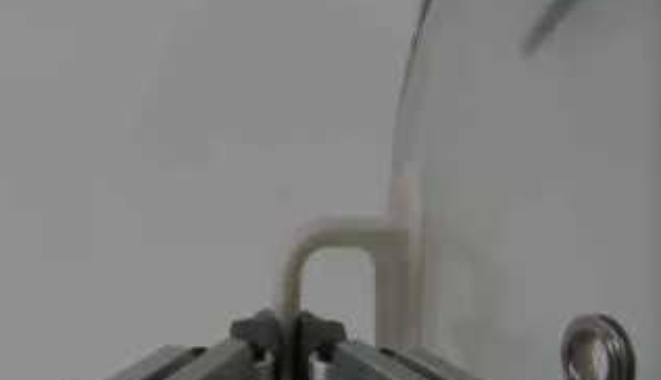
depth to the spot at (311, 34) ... 21 inches
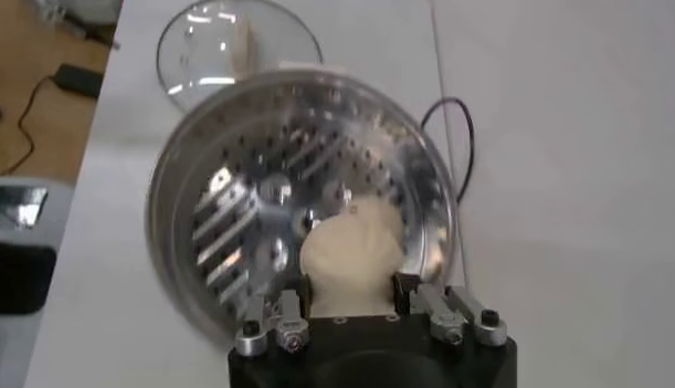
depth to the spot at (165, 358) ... 18 inches
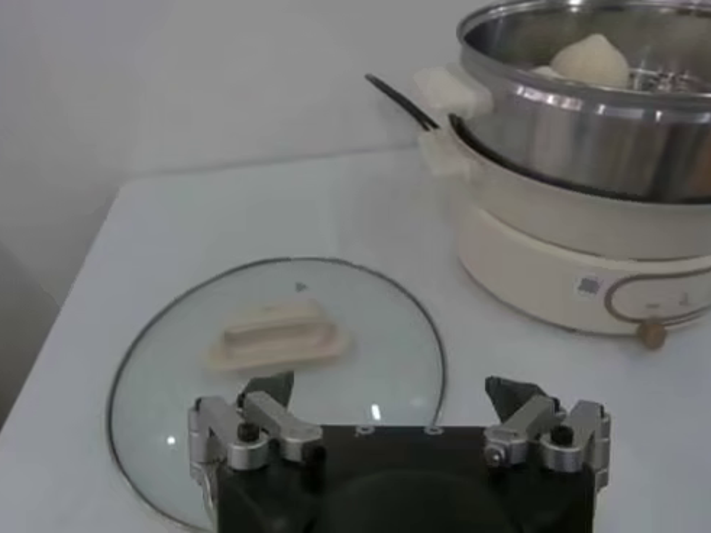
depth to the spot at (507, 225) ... 16 inches
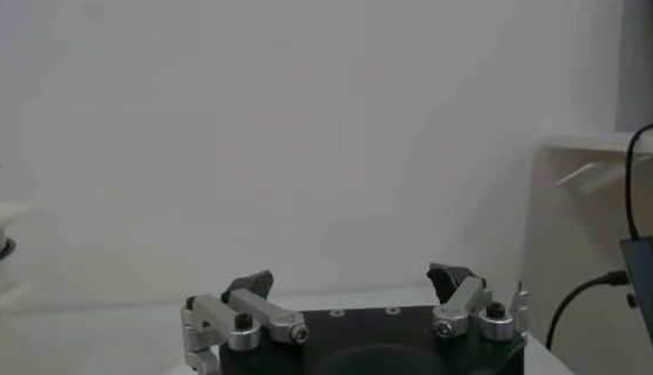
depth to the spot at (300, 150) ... 22 inches
